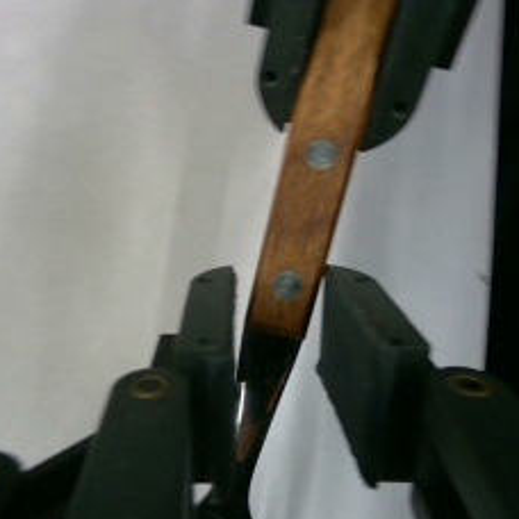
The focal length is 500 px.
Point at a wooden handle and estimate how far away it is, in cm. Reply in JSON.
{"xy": [333, 101], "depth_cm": 8.2}
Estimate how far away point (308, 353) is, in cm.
16.4
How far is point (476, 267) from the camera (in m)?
0.163
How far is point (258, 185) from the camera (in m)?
0.176
